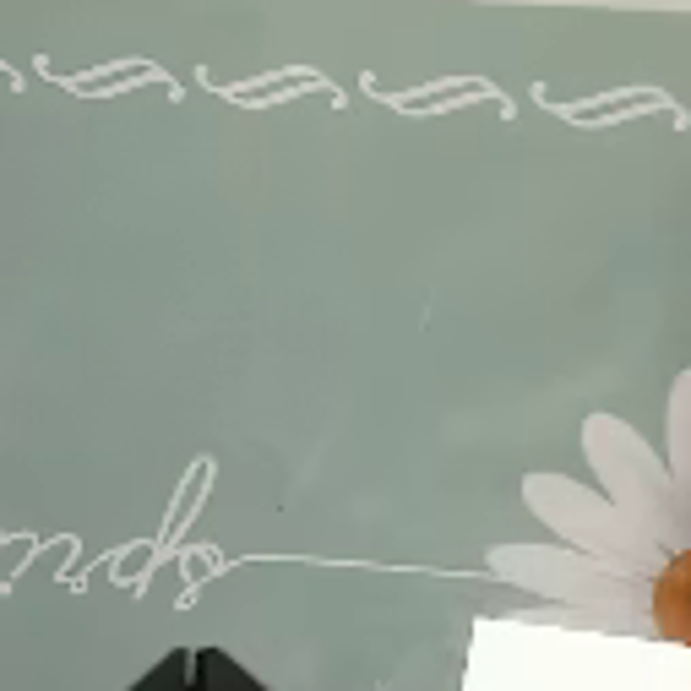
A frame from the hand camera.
(1) Tell me the distance from the viewpoint to the spot at pixel column 470, row 269.
Solution: Approx. 29.8 cm.
(2) Please tell me the depth of the spot at pixel column 149, row 291 as seen from the camera.
Solution: Approx. 30.2 cm.
(3) Find the depth of the spot at pixel column 394, row 62.
Solution: Approx. 28.2 cm.
(4) Depth estimate for the spot at pixel column 628, row 633, please.
Solution: Approx. 33.0 cm.
(5) is the camera less than 20 cm away from the spot at pixel column 225, row 263
Solution: Nope.
